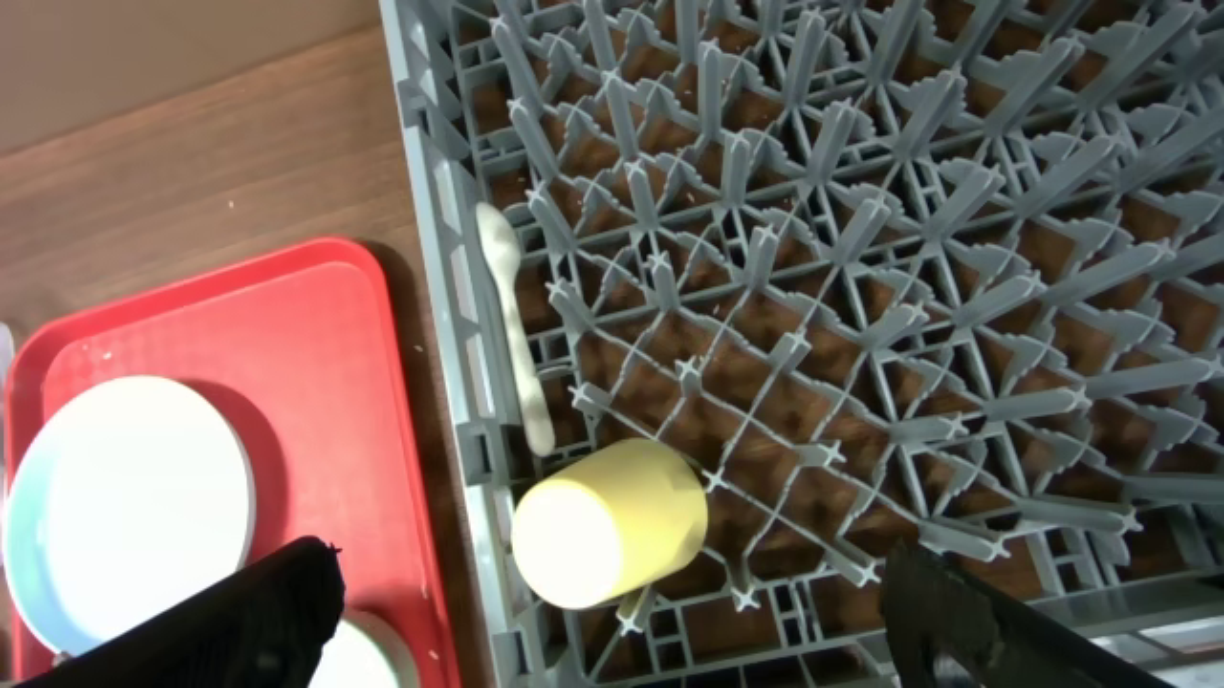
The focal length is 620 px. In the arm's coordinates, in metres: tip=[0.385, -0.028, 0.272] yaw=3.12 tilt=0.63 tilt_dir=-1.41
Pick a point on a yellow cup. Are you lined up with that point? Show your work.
Yellow cup: at (609, 522)
Where the gripper would land if lowered vertically: (664, 498)
Offset right in the image ~ -0.023 m
Offset up in the image ~ -0.008 m
Image right, in the arm's axes = (cos(yaw), sin(yaw)) = (cos(3.12), sin(3.12)) = (-1.000, 0.022)
Image up, in the arm's axes = (-sin(yaw), cos(yaw)) = (-0.022, -1.000)
Move = offset right * image right + offset up * image up = -0.023 * (-1.000, 0.022) + (-0.008) * (-0.022, -1.000) = (0.023, 0.007) m
New position = tip + move = (0.385, -0.028) + (0.023, 0.007) = (0.408, -0.021) m
Length of the move = sqrt(0.023**2 + 0.007**2) = 0.024 m
Lined up (within 0.02 m)? 0.024 >= 0.02, so no
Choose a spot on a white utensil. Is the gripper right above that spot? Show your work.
White utensil: at (500, 245)
Where the gripper would land if lowered vertically: (664, 498)
Offset right in the image ~ -0.099 m
Offset up in the image ~ 0.145 m
Image right, in the arm's axes = (cos(yaw), sin(yaw)) = (cos(3.12), sin(3.12)) = (-1.000, 0.022)
Image up, in the arm's axes = (-sin(yaw), cos(yaw)) = (-0.022, -1.000)
Move = offset right * image right + offset up * image up = -0.099 * (-1.000, 0.022) + 0.145 * (-0.022, -1.000) = (0.096, -0.147) m
New position = tip + move = (0.385, -0.028) + (0.096, -0.147) = (0.481, -0.175) m
Length of the move = sqrt(0.096**2 + (-0.147)**2) = 0.176 m
Lined up (within 0.02 m)? 0.176 >= 0.02, so no
